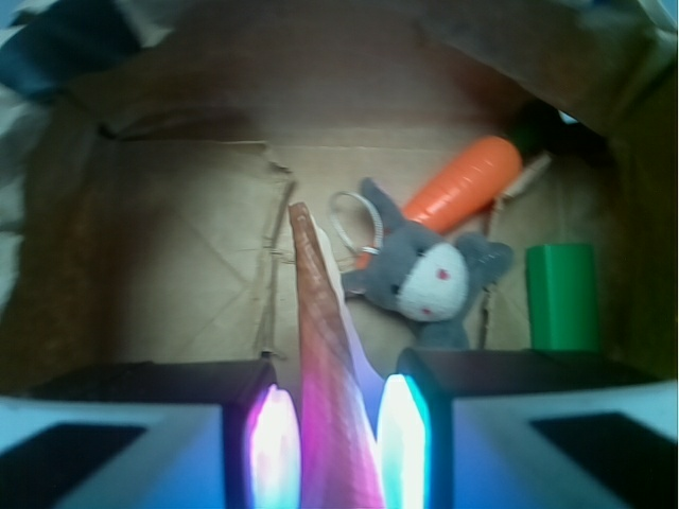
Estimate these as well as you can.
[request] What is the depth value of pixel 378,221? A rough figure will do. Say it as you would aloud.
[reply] seventeen centimetres
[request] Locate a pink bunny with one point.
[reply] not in the image
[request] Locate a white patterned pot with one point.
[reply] not in view
